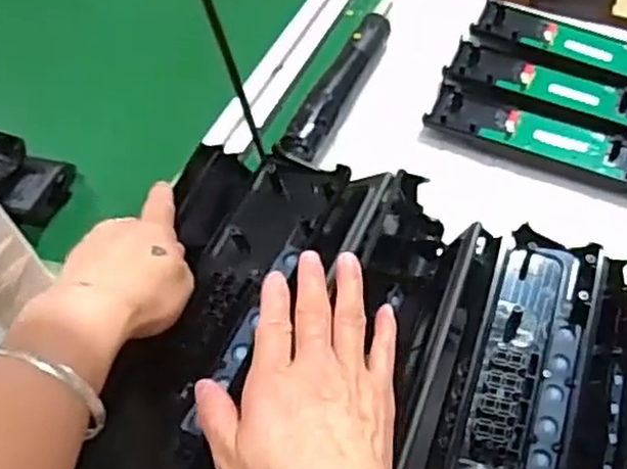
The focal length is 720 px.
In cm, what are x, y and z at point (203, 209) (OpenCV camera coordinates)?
(-6.9, -1.5, 49.4)

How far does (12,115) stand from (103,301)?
15.61 inches

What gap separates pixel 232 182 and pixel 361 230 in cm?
10.4

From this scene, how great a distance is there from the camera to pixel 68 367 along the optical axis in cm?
33.2

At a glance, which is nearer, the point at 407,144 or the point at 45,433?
the point at 45,433

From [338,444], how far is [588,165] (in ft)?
1.362

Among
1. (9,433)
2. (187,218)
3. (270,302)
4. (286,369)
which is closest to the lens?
(9,433)

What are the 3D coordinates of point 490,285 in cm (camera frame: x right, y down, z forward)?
(12.2, 3.5, 48.2)

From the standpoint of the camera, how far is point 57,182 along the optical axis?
0.676 meters

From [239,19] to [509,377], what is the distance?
2.160 feet

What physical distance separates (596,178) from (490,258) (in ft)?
0.657

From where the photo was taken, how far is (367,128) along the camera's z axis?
707 mm

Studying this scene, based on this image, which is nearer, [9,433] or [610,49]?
[9,433]

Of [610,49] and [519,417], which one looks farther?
[610,49]

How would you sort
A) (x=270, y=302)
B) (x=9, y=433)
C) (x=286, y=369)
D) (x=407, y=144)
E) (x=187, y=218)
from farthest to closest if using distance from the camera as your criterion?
(x=407, y=144) → (x=187, y=218) → (x=270, y=302) → (x=286, y=369) → (x=9, y=433)

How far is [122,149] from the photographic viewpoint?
74.2cm

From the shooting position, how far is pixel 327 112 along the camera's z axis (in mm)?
681

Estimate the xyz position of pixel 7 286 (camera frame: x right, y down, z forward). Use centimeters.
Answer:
(-15.1, 2.7, 39.4)

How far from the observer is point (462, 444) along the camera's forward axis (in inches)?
16.69

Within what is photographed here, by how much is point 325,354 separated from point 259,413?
0.161 ft

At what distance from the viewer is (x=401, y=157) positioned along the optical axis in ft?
2.235

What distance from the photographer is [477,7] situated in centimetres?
77.4

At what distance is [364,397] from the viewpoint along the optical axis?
368 millimetres
